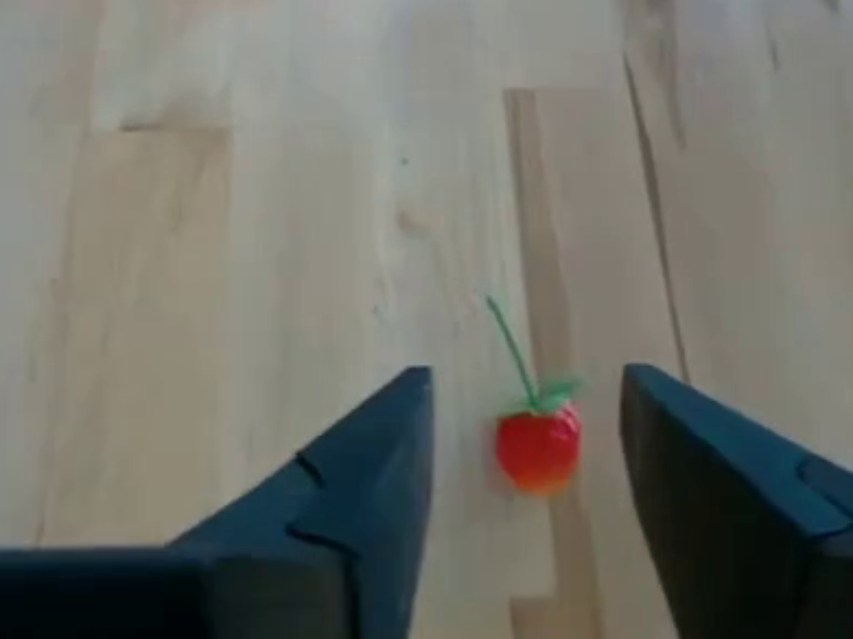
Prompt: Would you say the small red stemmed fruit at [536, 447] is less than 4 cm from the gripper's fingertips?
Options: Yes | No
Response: No

